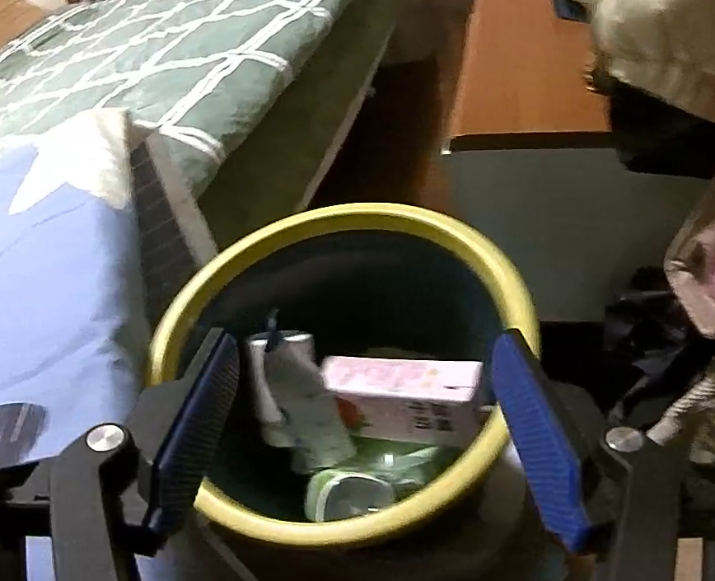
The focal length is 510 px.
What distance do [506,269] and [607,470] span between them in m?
0.223

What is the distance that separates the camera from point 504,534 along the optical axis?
0.407 m

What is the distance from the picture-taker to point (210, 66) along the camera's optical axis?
38.11 inches

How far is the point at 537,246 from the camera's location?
0.685 metres

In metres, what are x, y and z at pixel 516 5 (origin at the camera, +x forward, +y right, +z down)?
(0.828, 0.311, -0.539)

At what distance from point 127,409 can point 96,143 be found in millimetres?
297

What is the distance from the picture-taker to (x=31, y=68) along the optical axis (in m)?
1.692

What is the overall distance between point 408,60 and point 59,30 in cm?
180.0

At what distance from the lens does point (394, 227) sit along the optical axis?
0.344m

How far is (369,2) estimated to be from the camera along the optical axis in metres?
1.436

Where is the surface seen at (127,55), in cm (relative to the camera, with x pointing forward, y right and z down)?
(127.0, -69.1, -67.1)

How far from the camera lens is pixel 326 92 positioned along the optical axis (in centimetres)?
120.9

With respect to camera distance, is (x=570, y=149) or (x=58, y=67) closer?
(x=570, y=149)

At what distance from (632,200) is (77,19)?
2.670 m

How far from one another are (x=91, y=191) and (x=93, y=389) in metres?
0.201

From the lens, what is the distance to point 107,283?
29.8cm

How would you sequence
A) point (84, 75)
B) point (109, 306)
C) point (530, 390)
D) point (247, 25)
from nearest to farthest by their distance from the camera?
point (530, 390), point (109, 306), point (247, 25), point (84, 75)

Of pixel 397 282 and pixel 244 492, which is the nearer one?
pixel 244 492

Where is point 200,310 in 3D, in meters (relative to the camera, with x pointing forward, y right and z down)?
(0.337, -0.107, 0.015)

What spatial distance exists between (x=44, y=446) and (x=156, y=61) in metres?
1.159

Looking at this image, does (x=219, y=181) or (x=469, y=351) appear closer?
(x=469, y=351)

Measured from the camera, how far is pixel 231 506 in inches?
9.08

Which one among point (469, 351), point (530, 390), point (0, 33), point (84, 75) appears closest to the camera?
point (530, 390)
